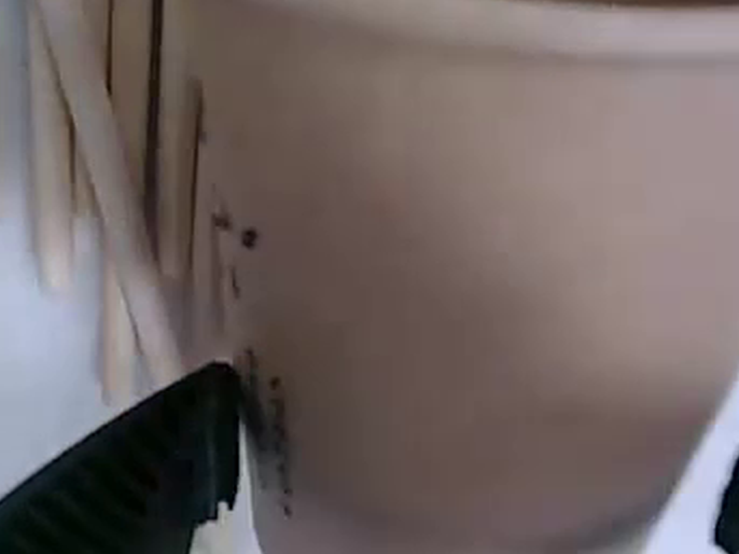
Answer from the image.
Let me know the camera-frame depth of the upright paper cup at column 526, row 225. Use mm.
80 mm
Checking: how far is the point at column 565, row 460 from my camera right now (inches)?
3.9 in
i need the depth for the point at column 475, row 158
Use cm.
7.7 cm
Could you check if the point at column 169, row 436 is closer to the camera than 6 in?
Yes
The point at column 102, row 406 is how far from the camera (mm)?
174 mm
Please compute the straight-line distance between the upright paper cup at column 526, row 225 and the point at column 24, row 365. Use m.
0.117 m
